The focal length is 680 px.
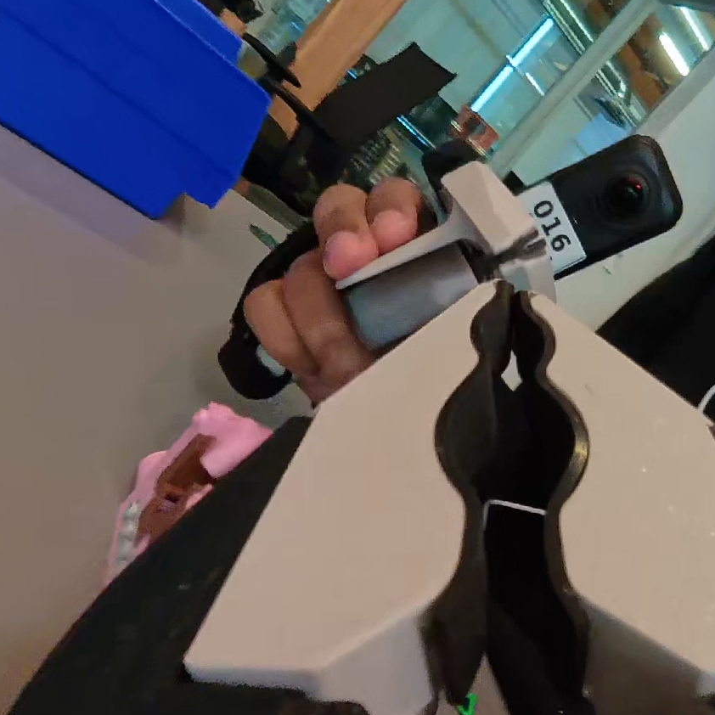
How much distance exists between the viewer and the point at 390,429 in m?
0.095

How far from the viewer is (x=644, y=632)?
6.2cm

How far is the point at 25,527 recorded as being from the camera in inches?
8.11

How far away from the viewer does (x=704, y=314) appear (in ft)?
1.188

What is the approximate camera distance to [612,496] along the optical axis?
0.078m

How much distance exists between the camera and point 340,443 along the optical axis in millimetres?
95

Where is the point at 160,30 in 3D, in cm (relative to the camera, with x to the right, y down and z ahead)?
(-9.2, -16.7, 38.5)

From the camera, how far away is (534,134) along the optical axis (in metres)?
3.959

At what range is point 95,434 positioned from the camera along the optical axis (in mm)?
254

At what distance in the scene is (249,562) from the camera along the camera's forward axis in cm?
8.0
